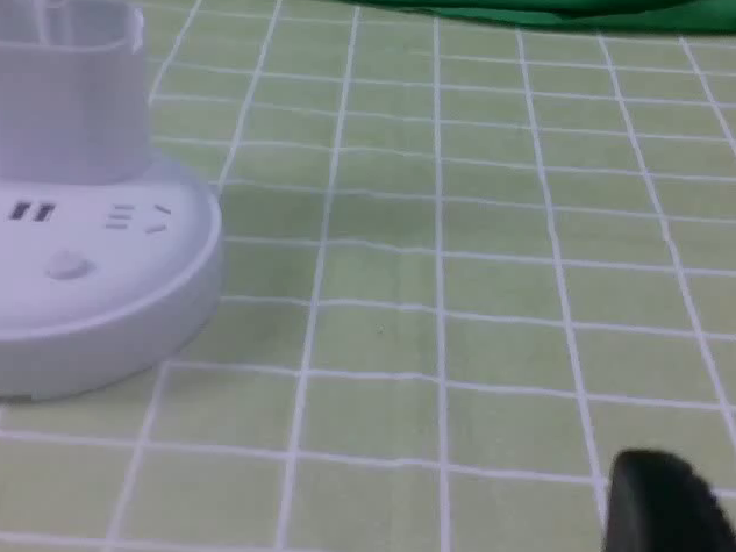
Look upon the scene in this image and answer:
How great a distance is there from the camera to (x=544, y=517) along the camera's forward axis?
0.328 m

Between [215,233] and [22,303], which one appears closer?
[22,303]

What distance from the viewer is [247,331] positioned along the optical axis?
0.389m

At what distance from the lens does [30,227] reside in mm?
374

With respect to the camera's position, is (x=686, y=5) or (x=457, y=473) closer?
(x=457, y=473)

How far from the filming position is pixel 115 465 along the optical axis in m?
0.330

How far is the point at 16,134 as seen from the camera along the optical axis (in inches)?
15.26

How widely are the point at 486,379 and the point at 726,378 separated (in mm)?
89

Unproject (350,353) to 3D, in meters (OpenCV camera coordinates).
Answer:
(-0.006, 0.028, 0.385)

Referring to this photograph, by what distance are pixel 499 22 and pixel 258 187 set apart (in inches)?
10.29

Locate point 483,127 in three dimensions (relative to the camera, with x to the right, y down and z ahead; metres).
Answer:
(0.059, -0.077, 0.542)

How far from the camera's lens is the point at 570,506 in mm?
333

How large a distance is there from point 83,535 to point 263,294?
0.424ft

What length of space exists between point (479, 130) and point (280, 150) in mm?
106

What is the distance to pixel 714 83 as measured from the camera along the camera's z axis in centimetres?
60.9

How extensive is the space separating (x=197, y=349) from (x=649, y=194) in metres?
0.237

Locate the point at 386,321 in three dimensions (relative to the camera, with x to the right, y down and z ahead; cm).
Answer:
(0.7, 1.7, 40.2)

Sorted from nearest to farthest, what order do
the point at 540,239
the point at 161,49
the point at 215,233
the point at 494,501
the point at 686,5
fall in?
1. the point at 494,501
2. the point at 215,233
3. the point at 540,239
4. the point at 161,49
5. the point at 686,5

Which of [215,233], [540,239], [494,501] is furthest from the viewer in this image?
[540,239]

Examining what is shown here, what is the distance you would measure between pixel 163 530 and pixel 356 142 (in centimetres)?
25.8

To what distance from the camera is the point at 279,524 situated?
1.039 feet

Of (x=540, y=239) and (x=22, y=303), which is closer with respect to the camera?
(x=22, y=303)

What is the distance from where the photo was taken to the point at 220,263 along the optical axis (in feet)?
1.274
